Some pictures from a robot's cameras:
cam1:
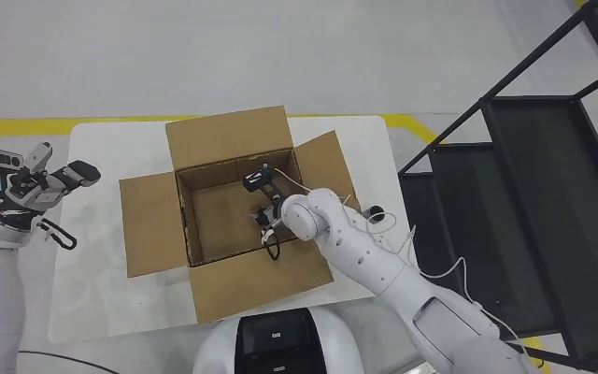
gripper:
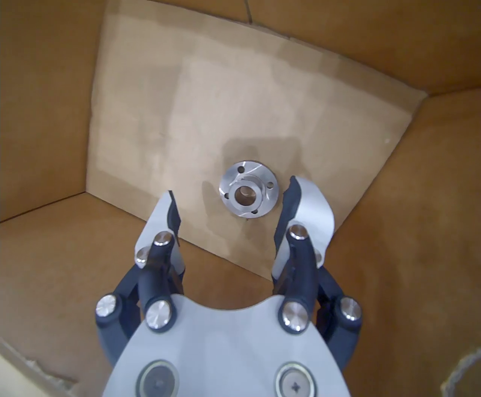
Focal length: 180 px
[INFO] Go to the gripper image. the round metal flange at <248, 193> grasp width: 5.5 cm
